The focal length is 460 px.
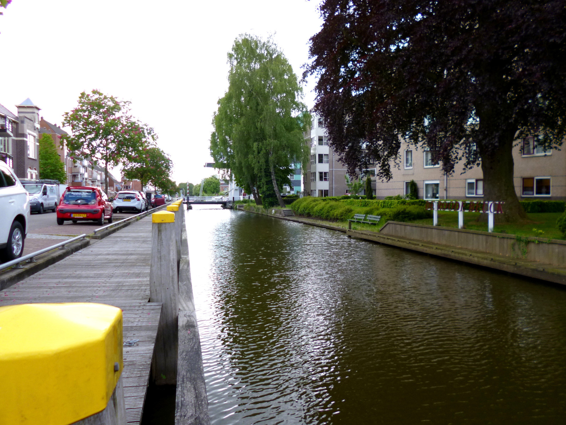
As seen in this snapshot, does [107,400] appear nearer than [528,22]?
Yes

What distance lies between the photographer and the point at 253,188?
4822 cm

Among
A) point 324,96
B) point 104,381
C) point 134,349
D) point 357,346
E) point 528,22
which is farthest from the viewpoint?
point 324,96

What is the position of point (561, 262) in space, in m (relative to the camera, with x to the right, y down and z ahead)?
(5.95, 1.08, 9.86)

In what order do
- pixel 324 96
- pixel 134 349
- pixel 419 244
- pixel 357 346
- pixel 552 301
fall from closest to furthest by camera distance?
pixel 134 349 < pixel 357 346 < pixel 552 301 < pixel 419 244 < pixel 324 96

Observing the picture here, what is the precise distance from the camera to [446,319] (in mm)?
7117

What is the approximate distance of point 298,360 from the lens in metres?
5.50

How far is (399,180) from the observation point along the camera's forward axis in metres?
40.3

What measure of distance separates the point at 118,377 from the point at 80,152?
31.6m

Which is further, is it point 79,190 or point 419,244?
point 79,190

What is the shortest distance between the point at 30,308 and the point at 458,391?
4.53 m

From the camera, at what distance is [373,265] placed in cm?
1246

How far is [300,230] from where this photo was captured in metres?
25.0

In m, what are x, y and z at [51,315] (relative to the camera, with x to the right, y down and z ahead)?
(-0.51, 0.23, 1.02)

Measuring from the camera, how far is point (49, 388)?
0.96 metres

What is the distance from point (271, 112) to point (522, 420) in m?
35.2

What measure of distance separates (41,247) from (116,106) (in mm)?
20112

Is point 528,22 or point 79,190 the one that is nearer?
point 528,22

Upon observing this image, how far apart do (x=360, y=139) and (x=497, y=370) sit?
46.8 ft

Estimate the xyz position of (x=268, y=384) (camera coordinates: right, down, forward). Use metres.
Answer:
(-0.15, 1.80, 4.85)

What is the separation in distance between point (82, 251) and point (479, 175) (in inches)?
1147

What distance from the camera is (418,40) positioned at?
13852mm

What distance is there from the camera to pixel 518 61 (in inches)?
484
